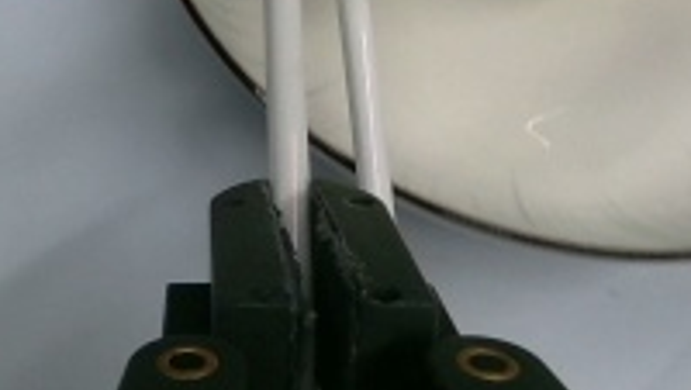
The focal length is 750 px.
Question: What depth would a depth sensor at the camera report for the saucer @ x=602, y=112?
Answer: 19cm

Question: Point x=378, y=381 vs point x=437, y=94, which is nearer the lens?
Answer: Point x=378, y=381

Question: Work out how far point x=329, y=60 is from the camera's viewpoint.
Answer: 17cm

Question: Quick one: depth of point x=640, y=50?
Answer: 20cm

Question: What's the z-distance of point x=167, y=122 from the camera?
Answer: 17cm

Question: Between point x=423, y=84 and the saucer @ x=602, y=112, how far is it?
Answer: 4cm

Question: Depth reading at point x=423, y=84?
Answer: 18cm

